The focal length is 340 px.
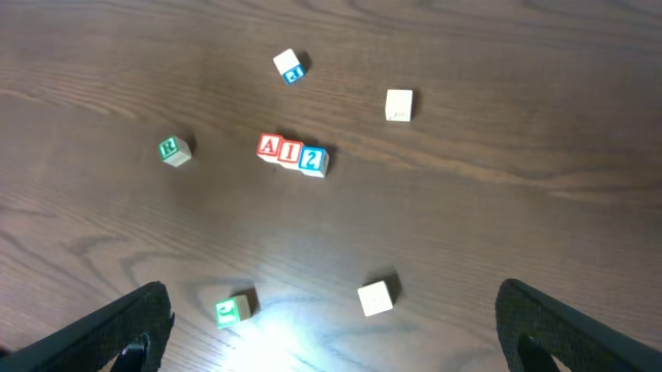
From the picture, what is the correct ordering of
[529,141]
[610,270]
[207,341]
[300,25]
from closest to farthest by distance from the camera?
[610,270] → [529,141] → [207,341] → [300,25]

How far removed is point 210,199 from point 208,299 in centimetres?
13.3

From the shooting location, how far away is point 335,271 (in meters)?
0.408

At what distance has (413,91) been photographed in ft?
1.447

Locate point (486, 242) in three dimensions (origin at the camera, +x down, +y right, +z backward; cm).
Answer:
(6.5, 18.0, -37.8)

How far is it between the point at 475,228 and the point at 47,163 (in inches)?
26.25

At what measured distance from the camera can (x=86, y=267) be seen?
49.1 cm

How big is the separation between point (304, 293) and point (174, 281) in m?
0.185

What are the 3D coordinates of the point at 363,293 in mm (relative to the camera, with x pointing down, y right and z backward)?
(120, 39, -367)

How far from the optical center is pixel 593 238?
35.5cm

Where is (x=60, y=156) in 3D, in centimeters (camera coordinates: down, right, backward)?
(-4.7, -44.4, -55.2)

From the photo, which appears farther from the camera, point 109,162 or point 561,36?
point 109,162

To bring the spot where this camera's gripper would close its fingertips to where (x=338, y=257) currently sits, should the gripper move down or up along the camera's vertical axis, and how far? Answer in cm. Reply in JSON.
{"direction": "down", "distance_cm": 5.5}

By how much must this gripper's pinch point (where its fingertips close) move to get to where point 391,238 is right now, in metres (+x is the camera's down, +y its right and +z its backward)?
(0.030, 0.077, -0.308)

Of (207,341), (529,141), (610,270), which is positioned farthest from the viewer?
(207,341)

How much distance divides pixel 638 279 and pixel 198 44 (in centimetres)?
65.2

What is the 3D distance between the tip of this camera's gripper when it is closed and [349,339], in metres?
0.326

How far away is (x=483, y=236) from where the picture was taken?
0.380 m

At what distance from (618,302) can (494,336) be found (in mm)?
125

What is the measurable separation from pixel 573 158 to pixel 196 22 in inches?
22.93

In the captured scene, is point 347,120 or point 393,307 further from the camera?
point 347,120

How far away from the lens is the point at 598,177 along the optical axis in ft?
1.209

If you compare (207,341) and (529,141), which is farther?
(207,341)

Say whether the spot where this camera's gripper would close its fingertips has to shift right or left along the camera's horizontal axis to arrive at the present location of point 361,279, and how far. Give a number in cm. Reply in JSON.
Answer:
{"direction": "right", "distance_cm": 4.0}

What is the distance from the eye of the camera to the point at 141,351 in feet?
0.284

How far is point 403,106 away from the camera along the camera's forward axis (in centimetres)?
40.6

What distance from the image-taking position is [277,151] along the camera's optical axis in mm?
431
